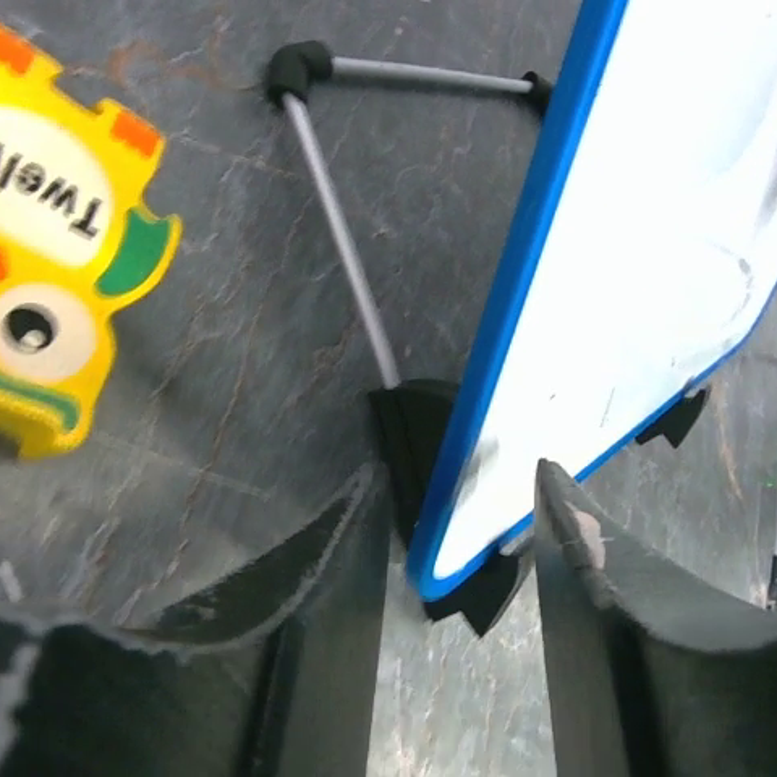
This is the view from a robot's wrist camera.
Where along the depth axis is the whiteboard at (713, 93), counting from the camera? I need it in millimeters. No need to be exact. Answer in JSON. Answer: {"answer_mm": 151}
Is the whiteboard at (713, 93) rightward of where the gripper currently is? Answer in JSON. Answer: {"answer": true}
